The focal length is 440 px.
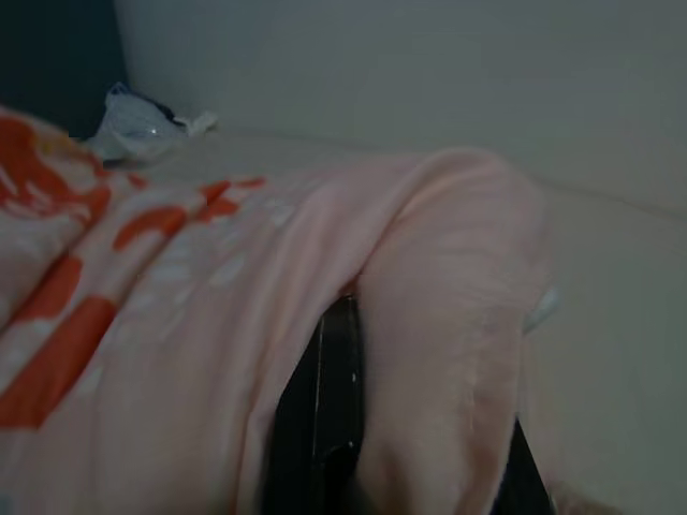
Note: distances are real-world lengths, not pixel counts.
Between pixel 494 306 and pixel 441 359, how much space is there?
17mm

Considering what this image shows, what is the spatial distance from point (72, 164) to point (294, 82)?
2.279 feet

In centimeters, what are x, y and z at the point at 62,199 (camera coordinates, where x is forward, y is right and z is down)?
(23.4, -15.0, -2.7)

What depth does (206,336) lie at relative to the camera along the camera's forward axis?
9.5 centimetres

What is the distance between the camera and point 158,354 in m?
0.097

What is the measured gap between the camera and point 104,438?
82 mm

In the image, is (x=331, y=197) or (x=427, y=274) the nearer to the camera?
(x=427, y=274)

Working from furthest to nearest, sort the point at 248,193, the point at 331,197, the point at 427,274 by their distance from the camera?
the point at 248,193
the point at 331,197
the point at 427,274

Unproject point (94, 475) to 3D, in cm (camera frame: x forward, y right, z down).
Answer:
(7.7, -4.4, 4.0)

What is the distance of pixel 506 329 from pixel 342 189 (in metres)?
0.069

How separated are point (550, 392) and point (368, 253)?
0.355 m

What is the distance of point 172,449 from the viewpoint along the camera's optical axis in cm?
7.5

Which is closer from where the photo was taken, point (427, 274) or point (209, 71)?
point (427, 274)

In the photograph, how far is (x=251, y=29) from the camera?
86.2 centimetres

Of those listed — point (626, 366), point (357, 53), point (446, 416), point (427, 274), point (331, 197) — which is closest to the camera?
point (446, 416)

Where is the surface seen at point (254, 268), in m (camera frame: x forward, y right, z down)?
(0.104, -0.021, 0.004)

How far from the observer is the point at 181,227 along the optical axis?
0.191 m

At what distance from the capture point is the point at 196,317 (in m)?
0.105

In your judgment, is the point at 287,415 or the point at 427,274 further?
the point at 427,274

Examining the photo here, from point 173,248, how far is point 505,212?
0.401 ft

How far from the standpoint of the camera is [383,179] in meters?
0.126

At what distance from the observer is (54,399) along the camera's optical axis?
0.366ft
